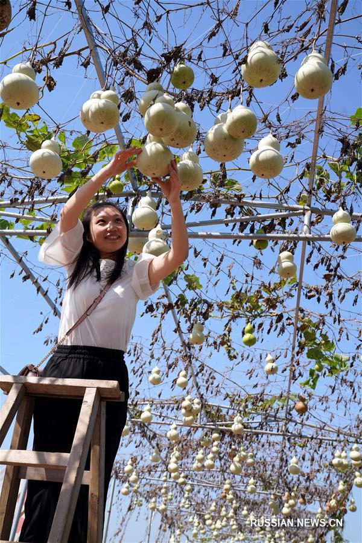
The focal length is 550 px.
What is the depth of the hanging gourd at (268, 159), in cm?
228.7
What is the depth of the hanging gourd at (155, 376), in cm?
669.1
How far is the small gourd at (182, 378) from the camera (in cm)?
653.9
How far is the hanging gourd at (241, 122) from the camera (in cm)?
206.8
